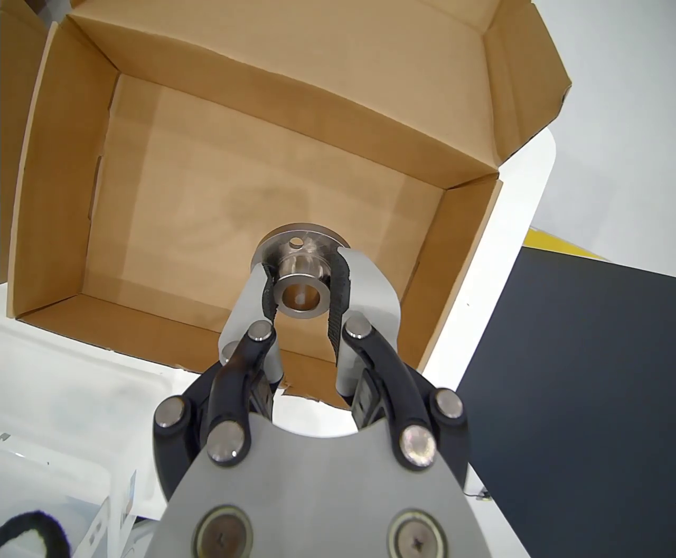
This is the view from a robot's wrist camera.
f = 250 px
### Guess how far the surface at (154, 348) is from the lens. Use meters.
Maybe 0.201 meters.

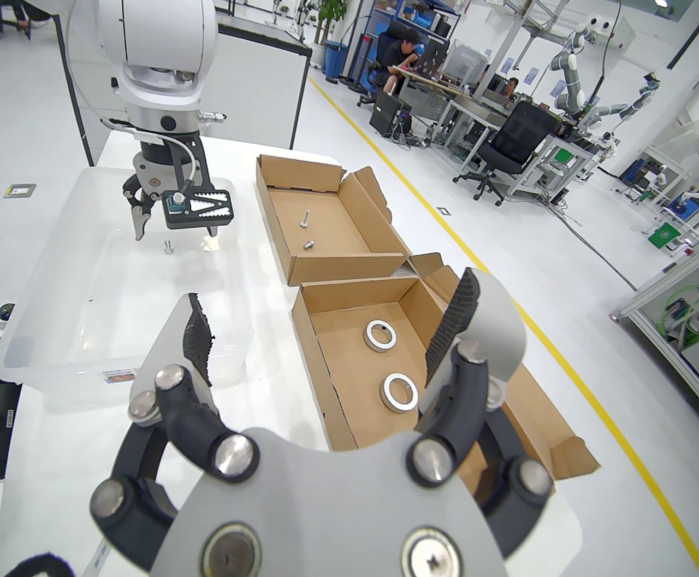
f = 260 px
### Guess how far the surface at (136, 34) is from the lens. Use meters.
Maybe 0.211 meters.

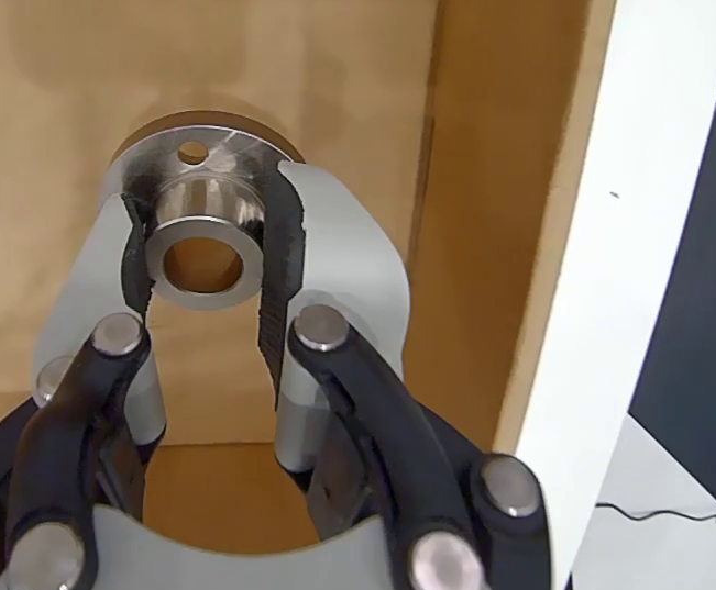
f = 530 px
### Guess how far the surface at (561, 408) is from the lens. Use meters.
Maybe 0.252 meters.

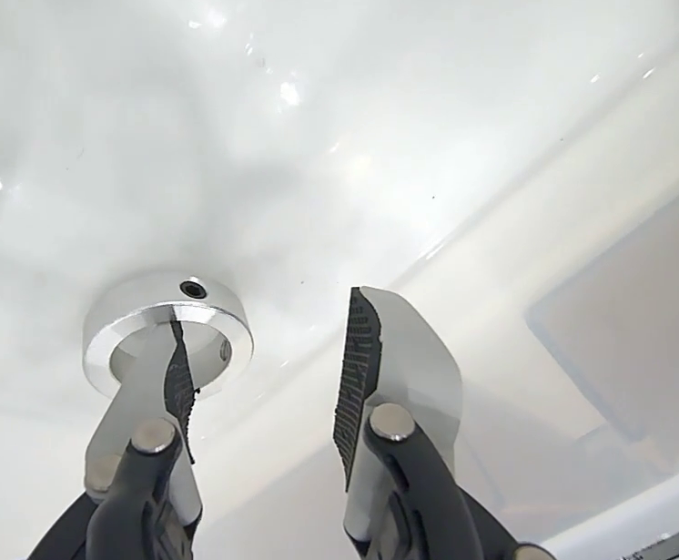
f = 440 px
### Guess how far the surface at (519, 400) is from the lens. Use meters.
Maybe 0.196 meters.

